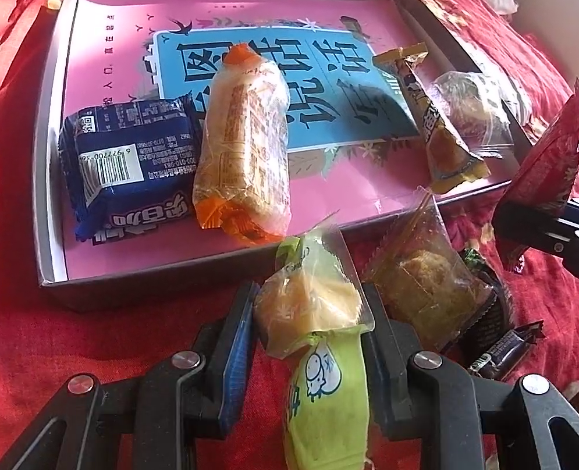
d(the surface at (96, 469), the surface at (123, 266)): 10.1 cm
camera range to the surface at (404, 199): 20.1 cm
nearest to cam (the surface at (319, 453)|the surface at (32, 357)): the surface at (319, 453)
lens-to-surface at (418, 102) distance: 19.9 cm
depth reading for the surface at (163, 93): 18.6 cm
true distance the surface at (319, 453) to the surface at (32, 357): 11.8 cm
the surface at (96, 469) distance from viewpoint: 5.4 cm
measured depth of the surface at (123, 266): 14.4 cm
